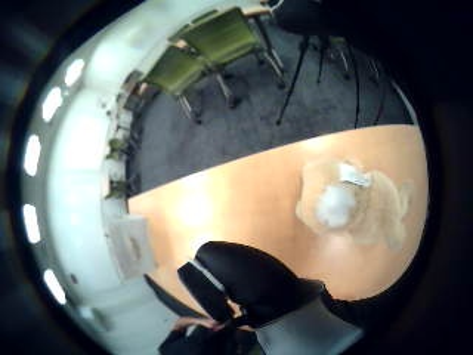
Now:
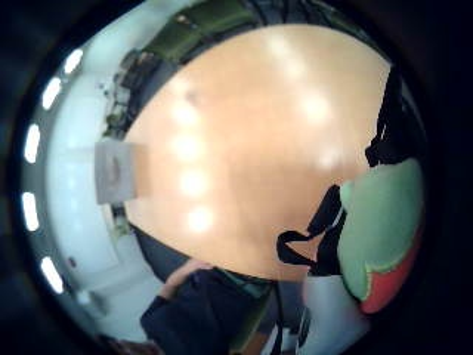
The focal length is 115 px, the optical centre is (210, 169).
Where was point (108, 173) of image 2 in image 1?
[130, 254]
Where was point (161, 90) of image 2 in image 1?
[178, 187]
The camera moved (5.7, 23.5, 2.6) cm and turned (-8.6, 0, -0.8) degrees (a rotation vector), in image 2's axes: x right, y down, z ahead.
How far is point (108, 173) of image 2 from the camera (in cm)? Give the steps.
Same point in image 1: (130, 254)
Lens distortion: too large to triangulate
Depth by eye ≈ 30.2 cm
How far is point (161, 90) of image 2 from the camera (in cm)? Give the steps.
Same point in image 1: (178, 187)
Lens distortion: too large to triangulate
Depth by eye ≈ 28.0 cm
